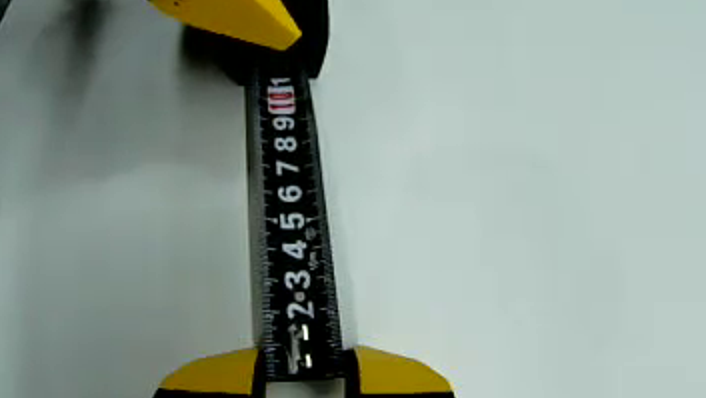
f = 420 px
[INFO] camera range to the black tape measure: 10.9 cm
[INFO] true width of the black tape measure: 2.3 cm
